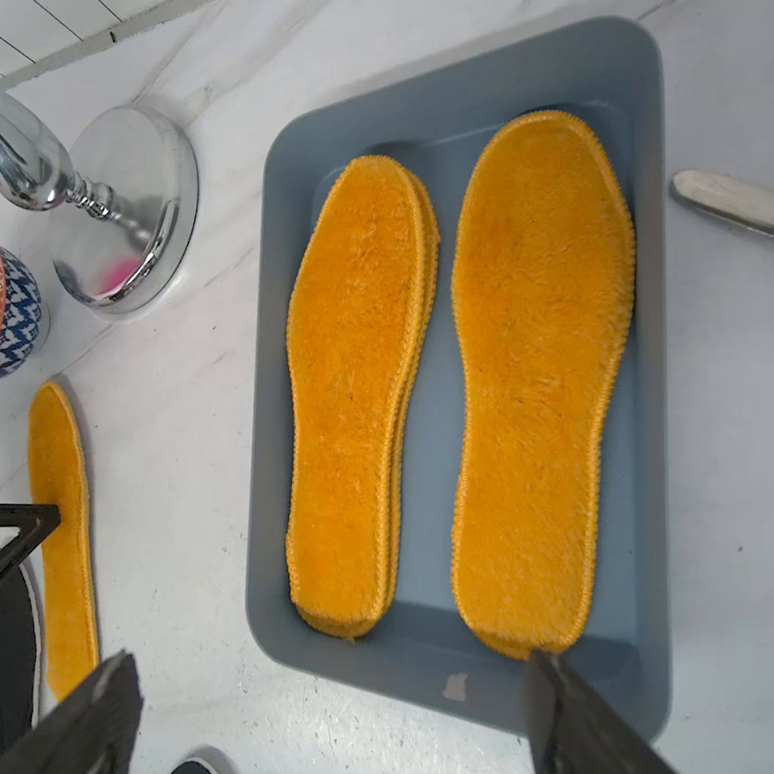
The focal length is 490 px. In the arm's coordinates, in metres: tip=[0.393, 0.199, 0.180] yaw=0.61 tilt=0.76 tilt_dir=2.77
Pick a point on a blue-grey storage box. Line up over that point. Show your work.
Blue-grey storage box: pixel (652, 346)
Where the gripper would land: (487, 566)
Error right in the image ≈ 0.071 m
Error up in the image ≈ 0.087 m
Image right, in the arm's axes = (cos(yaw), sin(yaw)) = (cos(0.61), sin(0.61)) = (0.820, 0.573)
Image up, in the arm's axes = (-sin(yaw), cos(yaw)) = (-0.573, 0.820)
Move = error right * image right + error up * image up = 0.071 * (0.820, 0.573) + 0.087 * (-0.573, 0.820) = (0.008, 0.112) m
Goal = tip + move = (0.393, 0.199) + (0.008, 0.112) = (0.401, 0.311) m
Length of the move = sqrt(0.008^2 + 0.112^2) = 0.112 m
Already lined up (within 0.02 m)? 0.112 >= 0.02, so no
